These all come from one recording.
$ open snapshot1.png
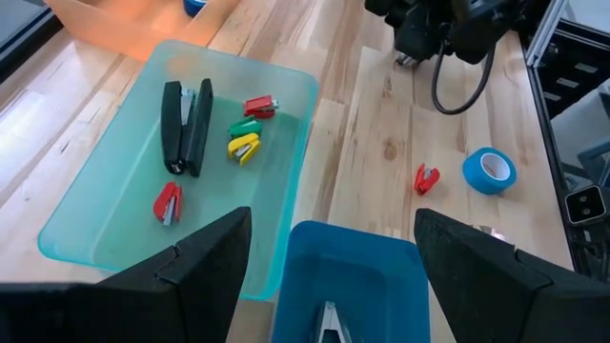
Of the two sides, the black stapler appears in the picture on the left.
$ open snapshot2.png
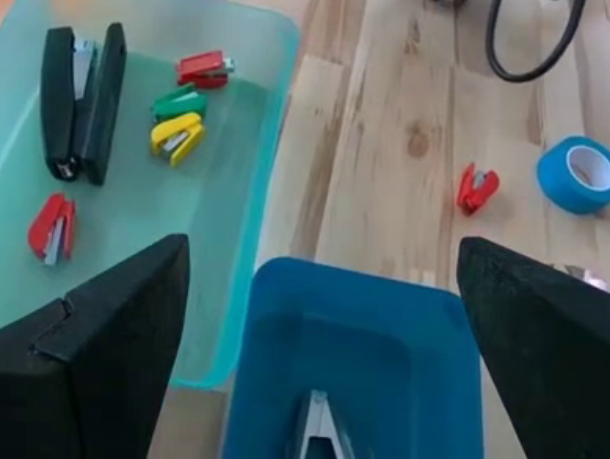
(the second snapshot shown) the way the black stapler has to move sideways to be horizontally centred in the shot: right.
